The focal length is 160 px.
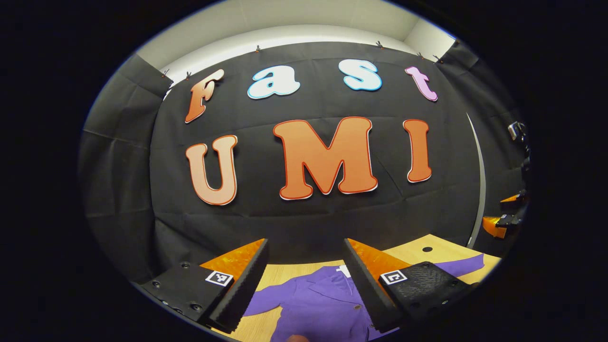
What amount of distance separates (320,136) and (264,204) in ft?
1.203

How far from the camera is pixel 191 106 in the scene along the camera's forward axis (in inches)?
22.37

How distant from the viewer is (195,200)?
58.9 cm

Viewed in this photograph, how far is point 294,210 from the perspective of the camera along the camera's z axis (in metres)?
0.572

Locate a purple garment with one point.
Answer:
(313,301)

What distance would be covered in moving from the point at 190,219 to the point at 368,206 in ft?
2.797

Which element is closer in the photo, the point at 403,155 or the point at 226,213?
the point at 403,155

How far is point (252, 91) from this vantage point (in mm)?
544

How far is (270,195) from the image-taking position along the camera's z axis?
0.569 metres

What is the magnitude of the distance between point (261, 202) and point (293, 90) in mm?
535

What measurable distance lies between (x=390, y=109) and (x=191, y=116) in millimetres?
952

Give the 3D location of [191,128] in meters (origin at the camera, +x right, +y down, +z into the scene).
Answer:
(-0.564, -0.271, 0.569)

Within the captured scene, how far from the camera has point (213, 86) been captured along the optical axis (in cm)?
55.3

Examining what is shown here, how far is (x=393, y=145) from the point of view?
20.35 inches

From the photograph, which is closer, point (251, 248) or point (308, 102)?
point (251, 248)

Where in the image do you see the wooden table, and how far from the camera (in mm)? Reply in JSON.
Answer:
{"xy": [418, 254], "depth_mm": 453}

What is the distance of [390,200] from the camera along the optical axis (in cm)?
56.1

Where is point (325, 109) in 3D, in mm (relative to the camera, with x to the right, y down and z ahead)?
(83, -292, 529)
